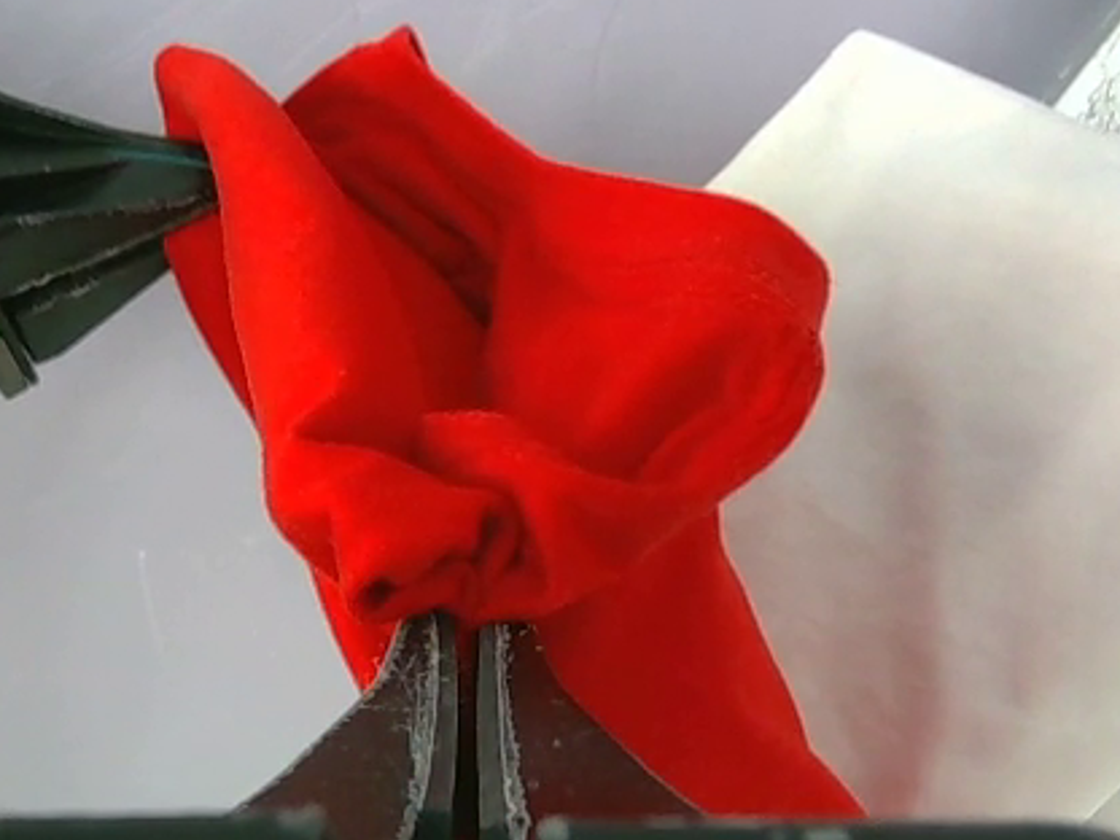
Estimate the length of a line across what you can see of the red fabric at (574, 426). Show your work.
True span ~ 8.3 cm
Opposite edges: (264, 444), (807, 413)
Span in pixels = sqrt((807 - 264)**2 + (444 - 413)**2) = 544 px
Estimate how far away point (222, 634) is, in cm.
49.8
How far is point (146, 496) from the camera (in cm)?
45.4
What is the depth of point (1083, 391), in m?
0.262
